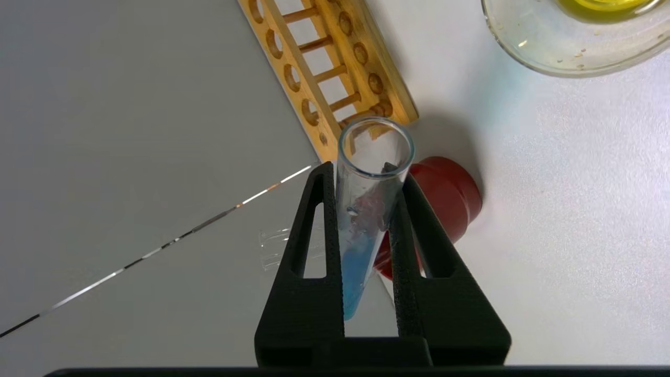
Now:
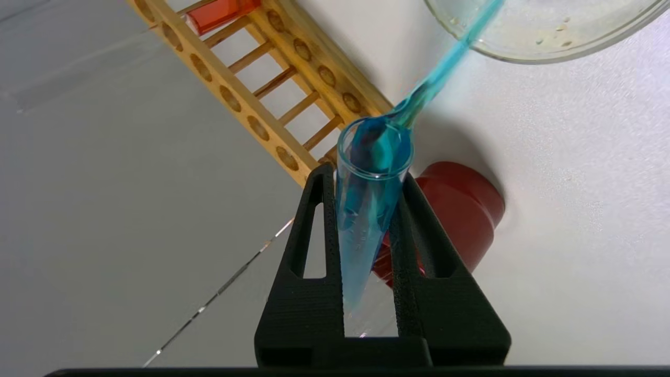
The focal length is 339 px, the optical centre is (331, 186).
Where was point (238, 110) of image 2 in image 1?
[278, 57]
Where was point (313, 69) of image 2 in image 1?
[349, 44]
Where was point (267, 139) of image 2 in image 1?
[296, 90]
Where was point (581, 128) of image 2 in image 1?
[565, 147]
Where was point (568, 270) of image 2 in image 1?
[517, 275]
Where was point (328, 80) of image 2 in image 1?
[360, 58]
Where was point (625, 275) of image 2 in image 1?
[562, 284]
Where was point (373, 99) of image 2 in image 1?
[396, 85]
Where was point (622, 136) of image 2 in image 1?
[594, 160]
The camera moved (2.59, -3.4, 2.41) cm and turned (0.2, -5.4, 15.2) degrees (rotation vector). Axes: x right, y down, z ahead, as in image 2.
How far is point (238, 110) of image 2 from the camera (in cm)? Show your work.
Same point in image 1: (278, 57)
Lens distortion: small
Without the rotation = (278, 57) rotated by (-0.2, 5.4, -15.2) degrees = (279, 74)
Shift in x = 279 - 238 = 41 px
Pixels from centre = 279 - 331 = -52 px
Depth = (focal length * move right - pixels from centre * move ahead) / shift = (339 * 2.59 - (-52) * 2.41) / 41 = (878.01 - (-125.32)) / 41 = 1003.33 / 41 = 24.5 cm
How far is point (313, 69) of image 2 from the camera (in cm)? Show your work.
Same point in image 1: (349, 44)
Lens distortion: small
Without the rotation = (349, 44) rotated by (-0.2, 5.4, -15.2) degrees = (343, 41)
Shift in x = 343 - 313 = 30 px
Pixels from centre = 343 - 331 = 12 px
Depth = (focal length * move right - pixels from centre * move ahead) / shift = (339 * 2.59 - 12 * 2.41) / 30 = (878.01 - 28.92) / 30 = 849.09 / 30 = 28.3 cm
